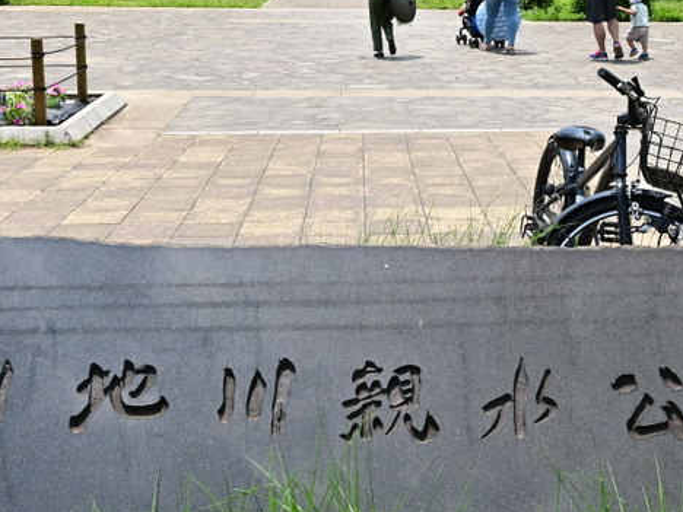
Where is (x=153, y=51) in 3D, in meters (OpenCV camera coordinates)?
(-2.61, -2.86, 15.62)

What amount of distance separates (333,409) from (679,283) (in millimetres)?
960

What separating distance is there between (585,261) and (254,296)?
874 mm

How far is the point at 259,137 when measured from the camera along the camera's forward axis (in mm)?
9056

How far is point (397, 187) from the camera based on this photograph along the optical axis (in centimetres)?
722

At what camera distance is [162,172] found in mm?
7794

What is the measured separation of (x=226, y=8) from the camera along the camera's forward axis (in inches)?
939

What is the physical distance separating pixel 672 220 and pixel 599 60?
11449 mm

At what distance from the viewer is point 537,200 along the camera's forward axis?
4.61 metres

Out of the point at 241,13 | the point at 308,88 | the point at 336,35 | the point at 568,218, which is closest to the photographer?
the point at 568,218

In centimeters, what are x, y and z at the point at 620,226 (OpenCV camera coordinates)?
(92, -10, 366)

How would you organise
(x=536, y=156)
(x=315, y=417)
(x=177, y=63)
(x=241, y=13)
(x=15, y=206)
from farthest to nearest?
(x=241, y=13) → (x=177, y=63) → (x=536, y=156) → (x=15, y=206) → (x=315, y=417)

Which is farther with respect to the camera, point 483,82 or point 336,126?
point 483,82

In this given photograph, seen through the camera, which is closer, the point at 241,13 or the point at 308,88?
the point at 308,88

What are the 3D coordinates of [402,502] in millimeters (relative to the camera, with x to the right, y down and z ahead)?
(147, 580, 2739)

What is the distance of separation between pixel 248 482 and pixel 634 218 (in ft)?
5.76

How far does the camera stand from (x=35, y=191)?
7.25 m

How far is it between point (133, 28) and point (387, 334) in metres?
17.1

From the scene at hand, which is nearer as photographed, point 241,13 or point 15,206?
point 15,206

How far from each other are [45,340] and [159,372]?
307 millimetres

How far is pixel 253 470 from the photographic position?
109 inches

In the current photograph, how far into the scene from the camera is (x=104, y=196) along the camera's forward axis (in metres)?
7.13

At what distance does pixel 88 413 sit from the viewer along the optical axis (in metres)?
2.86
